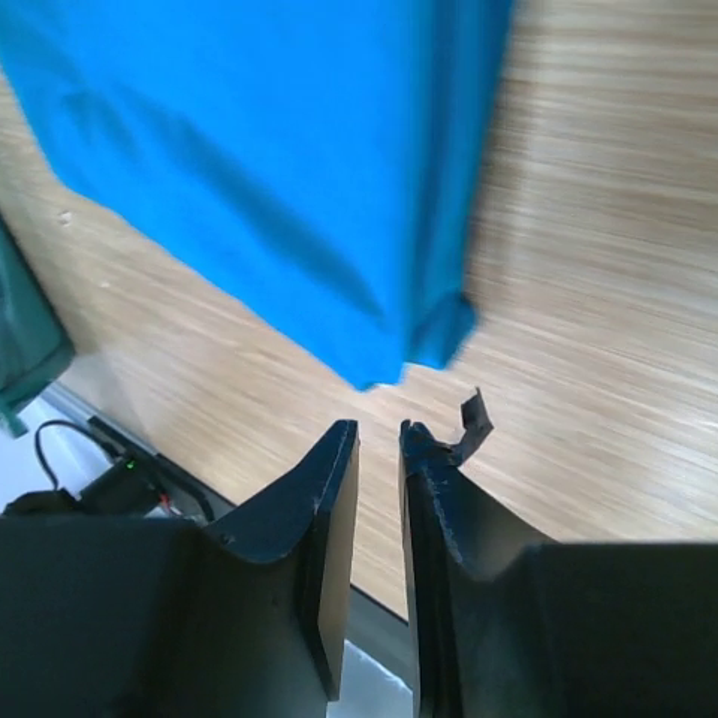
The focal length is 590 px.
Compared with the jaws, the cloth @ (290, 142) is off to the left.
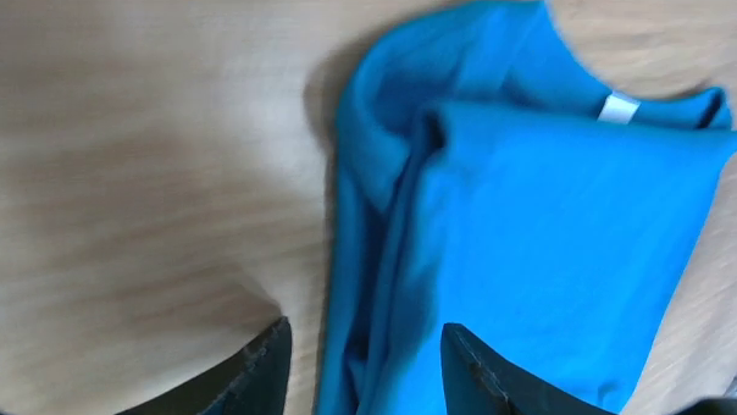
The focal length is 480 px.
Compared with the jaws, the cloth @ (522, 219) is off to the right.
